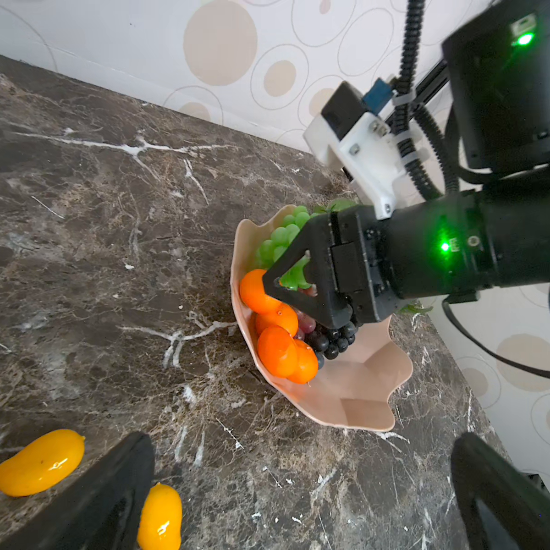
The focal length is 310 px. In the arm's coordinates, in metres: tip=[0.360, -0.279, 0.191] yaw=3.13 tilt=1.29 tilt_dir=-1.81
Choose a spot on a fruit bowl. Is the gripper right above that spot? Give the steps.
Fruit bowl: at (343, 399)
Where the gripper would land: (129, 520)
Error right in the image ≈ 0.174 m
Error up in the image ≈ 0.104 m
Image right, in the arm's axes = (cos(yaw), sin(yaw)) = (cos(3.13), sin(3.13)) = (-1.000, 0.012)
Image up, in the arm's axes = (-sin(yaw), cos(yaw)) = (-0.012, -1.000)
Move = error right × image right + error up × image up = 0.174 × (-1.000, 0.012) + 0.104 × (-0.012, -1.000) = (-0.175, -0.102) m
Goal = tip + move = (0.360, -0.279) + (-0.175, -0.102) = (0.185, -0.381) m
Length of the move = √((-0.175)² + (-0.102)²) = 0.203 m
Lined up (within 0.02 m)? 0.203 ≥ 0.02, so no
